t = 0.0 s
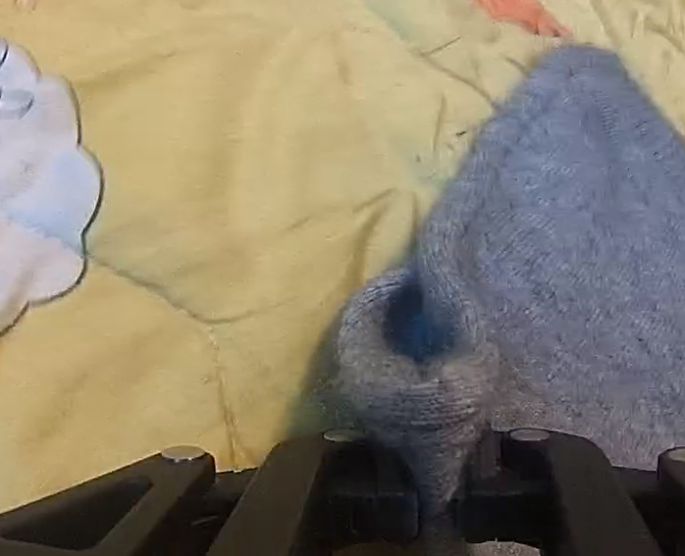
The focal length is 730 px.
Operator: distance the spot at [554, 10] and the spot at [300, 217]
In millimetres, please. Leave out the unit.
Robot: 211
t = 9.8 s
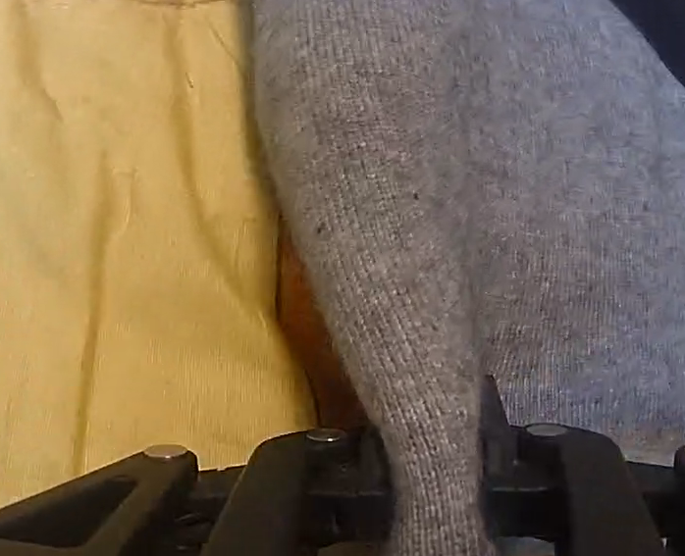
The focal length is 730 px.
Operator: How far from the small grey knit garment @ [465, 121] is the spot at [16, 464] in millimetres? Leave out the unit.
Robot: 118
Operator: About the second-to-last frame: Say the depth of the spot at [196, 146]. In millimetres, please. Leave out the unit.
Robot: 162
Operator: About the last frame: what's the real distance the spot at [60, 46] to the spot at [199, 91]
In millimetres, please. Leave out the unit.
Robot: 37
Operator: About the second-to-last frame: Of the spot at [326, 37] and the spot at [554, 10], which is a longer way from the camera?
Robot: spot at [554, 10]
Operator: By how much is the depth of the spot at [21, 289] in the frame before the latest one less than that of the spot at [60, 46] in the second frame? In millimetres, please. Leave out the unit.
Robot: 34
